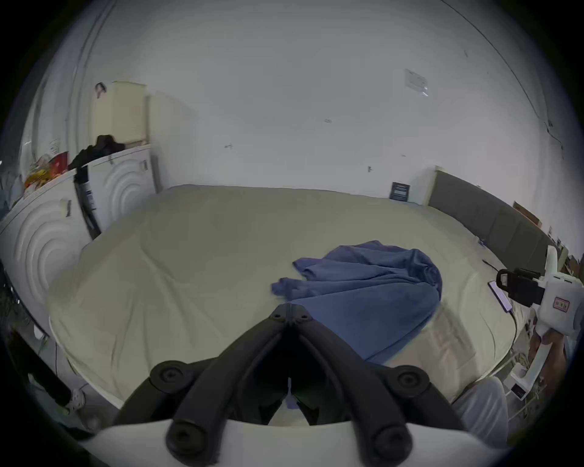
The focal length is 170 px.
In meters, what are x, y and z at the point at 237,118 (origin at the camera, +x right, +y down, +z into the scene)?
(-0.356, -0.755, 0.922)

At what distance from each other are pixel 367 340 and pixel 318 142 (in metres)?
1.100

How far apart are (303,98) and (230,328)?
1202mm

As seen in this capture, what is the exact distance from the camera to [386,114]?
889 mm

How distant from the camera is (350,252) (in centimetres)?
47.4

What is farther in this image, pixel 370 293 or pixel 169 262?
pixel 169 262

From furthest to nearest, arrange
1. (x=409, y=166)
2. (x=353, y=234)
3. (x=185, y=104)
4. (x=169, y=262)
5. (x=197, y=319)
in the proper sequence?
(x=409, y=166) > (x=185, y=104) > (x=353, y=234) > (x=169, y=262) > (x=197, y=319)

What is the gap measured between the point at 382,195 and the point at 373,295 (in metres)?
1.101

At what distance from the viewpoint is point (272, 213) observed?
2.350ft

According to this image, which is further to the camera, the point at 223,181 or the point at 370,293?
the point at 223,181

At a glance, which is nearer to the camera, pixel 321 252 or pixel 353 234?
pixel 321 252

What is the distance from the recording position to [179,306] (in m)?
0.293

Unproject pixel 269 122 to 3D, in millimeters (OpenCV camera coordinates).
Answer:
(-144, -717, 947)

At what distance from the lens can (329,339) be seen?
7.0 cm

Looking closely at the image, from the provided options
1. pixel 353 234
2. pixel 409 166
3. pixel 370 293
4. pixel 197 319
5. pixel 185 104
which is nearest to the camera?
pixel 197 319

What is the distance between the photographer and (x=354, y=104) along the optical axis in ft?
2.871

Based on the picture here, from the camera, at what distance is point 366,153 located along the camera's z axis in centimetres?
104.3

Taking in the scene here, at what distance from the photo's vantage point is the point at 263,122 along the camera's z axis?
94.8 cm

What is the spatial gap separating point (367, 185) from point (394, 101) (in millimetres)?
681

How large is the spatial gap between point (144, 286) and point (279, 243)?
15.87 inches

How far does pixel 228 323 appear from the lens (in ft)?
0.933

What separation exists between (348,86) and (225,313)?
132.5 centimetres

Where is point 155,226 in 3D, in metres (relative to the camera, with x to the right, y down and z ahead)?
(-0.549, -0.032, 0.550)
